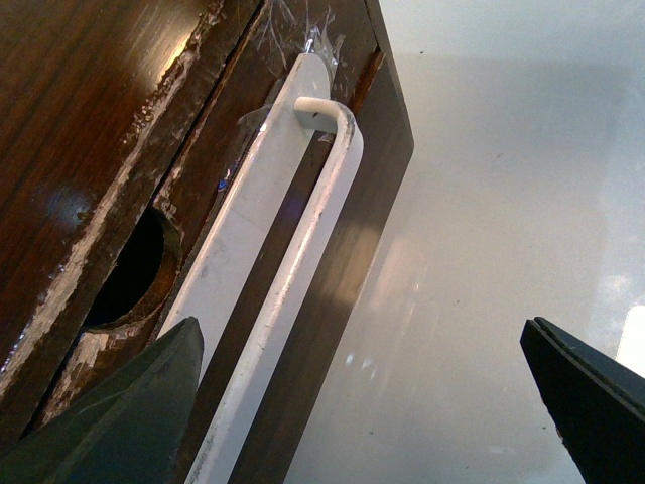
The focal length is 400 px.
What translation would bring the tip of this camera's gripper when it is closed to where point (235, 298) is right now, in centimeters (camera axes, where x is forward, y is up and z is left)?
(5.1, 0.2, 4.2)

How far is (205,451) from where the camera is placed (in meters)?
0.12

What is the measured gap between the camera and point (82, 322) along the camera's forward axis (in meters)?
0.11

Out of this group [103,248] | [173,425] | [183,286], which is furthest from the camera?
[183,286]

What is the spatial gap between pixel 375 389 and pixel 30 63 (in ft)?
0.83

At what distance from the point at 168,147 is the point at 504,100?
11.61 inches

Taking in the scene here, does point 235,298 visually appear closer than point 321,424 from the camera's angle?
Yes

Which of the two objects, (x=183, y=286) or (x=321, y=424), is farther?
(x=321, y=424)

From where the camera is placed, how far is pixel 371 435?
0.27m

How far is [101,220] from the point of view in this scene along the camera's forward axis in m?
0.11

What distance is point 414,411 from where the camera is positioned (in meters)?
0.26

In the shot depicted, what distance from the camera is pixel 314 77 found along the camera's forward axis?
6.74 inches

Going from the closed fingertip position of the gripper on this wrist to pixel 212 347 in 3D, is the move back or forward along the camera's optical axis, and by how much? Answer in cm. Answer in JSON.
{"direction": "forward", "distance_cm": 4.5}

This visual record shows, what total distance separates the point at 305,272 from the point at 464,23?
13.78 inches

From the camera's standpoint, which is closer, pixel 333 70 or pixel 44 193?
pixel 44 193

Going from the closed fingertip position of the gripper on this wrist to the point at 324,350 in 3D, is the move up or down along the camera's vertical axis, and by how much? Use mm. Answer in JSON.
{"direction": "down", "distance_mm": 47}

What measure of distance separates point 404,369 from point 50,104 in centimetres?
24.6

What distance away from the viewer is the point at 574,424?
0.08m

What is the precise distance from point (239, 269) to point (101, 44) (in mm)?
83

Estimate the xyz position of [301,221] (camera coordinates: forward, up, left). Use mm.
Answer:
(139, 9, 7)

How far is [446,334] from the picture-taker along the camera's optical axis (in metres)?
0.27

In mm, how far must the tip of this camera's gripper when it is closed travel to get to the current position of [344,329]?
205

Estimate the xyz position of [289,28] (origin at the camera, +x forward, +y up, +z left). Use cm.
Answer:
(15.8, 8.6, 1.3)

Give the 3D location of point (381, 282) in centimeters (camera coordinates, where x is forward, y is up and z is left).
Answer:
(30.5, -2.7, -4.5)

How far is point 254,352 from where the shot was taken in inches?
4.95

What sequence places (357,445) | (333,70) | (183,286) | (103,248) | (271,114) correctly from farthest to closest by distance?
(357,445)
(333,70)
(271,114)
(183,286)
(103,248)

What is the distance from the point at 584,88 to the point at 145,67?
0.32 metres
